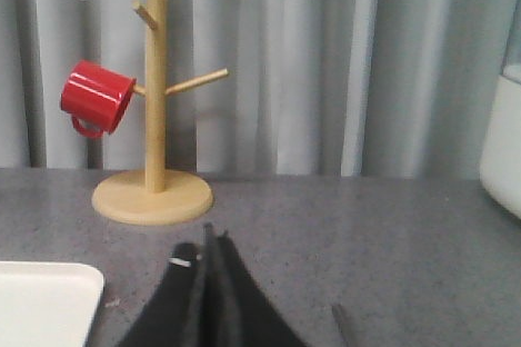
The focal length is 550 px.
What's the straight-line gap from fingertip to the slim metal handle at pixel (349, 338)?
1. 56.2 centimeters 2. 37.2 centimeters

2.

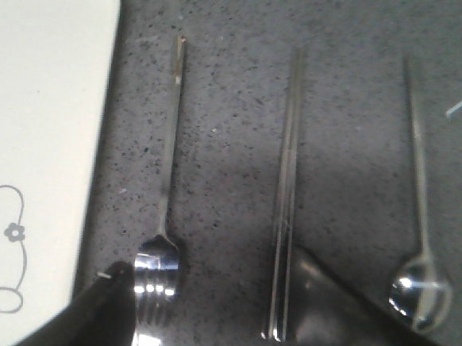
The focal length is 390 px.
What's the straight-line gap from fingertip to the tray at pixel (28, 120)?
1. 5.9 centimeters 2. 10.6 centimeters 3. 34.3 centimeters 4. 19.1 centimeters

4.

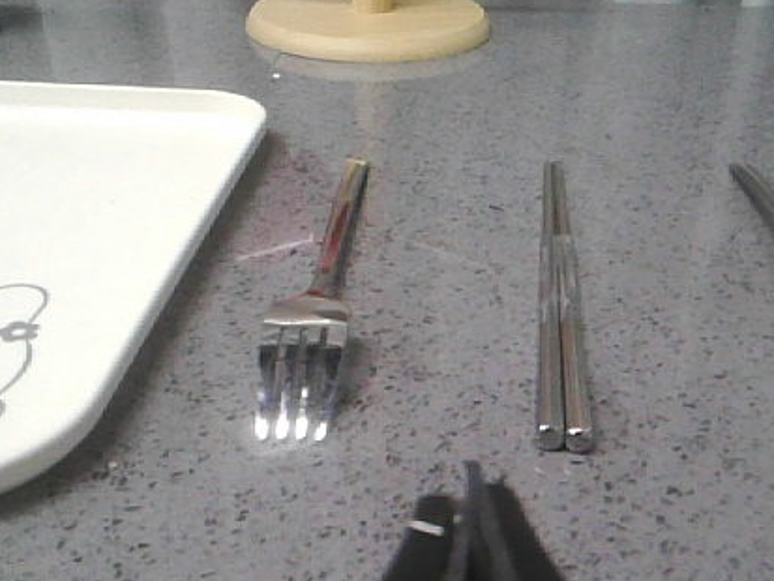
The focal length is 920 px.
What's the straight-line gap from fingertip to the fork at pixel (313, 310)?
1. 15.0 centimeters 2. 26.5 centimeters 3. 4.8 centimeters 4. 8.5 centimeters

1.

